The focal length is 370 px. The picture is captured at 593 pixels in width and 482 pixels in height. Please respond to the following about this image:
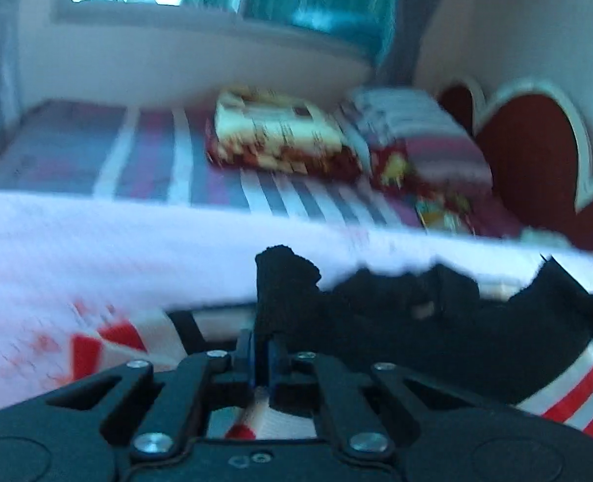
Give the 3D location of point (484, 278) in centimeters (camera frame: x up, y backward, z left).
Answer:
(-3.7, -34.2, -19.7)

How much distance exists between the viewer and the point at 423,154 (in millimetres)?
1233

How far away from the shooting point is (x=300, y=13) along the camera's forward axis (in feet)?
4.996

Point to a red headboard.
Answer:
[531,148]

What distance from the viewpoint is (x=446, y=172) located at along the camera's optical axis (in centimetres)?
123.8

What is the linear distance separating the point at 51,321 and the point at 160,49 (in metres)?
1.494

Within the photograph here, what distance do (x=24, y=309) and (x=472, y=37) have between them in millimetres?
2142

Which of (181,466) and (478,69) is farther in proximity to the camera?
(478,69)

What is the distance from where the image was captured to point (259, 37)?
56.48 inches

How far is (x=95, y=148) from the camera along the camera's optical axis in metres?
0.977

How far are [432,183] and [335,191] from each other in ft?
1.305

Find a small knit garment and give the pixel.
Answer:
[575,383]

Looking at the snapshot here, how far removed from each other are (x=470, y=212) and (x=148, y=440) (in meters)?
1.389

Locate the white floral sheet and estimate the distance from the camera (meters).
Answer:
(26,261), 0.199 meters

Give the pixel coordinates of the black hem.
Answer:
(282, 281)

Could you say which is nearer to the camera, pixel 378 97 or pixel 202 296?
pixel 202 296

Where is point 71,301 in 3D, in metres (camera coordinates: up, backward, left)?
(-0.036, -0.188, 0.136)

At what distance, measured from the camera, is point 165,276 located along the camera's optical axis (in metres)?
0.231

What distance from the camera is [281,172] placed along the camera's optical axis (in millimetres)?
1103

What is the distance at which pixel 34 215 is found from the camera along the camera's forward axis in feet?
0.793

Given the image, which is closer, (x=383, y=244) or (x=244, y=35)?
(x=383, y=244)
